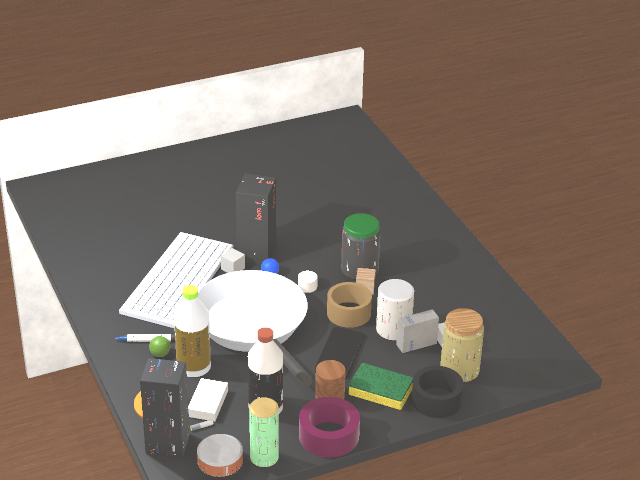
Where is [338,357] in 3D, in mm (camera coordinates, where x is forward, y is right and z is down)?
(2936, 38, 239)

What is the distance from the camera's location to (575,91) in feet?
16.586

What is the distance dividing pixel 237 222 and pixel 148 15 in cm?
250.4

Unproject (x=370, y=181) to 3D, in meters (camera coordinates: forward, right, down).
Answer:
(3.467, 0.121, -0.140)

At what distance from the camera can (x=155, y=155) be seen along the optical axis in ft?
11.624

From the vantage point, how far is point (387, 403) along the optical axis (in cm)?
282.7

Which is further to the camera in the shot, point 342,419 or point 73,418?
point 73,418

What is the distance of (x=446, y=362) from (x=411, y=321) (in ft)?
0.385

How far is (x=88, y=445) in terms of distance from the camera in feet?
11.848

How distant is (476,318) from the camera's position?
2.843 meters

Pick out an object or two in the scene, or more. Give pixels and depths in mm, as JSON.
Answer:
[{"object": "jar", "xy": [360, 244], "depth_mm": 3092}, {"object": "can", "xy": [393, 306], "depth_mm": 2936}]

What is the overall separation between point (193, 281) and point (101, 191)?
435mm

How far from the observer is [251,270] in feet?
10.183

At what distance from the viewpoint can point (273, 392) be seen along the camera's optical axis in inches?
108.91

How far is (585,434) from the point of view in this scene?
367.2 centimetres

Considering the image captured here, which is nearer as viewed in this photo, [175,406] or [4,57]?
[175,406]

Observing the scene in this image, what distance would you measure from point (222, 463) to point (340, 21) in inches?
120.62
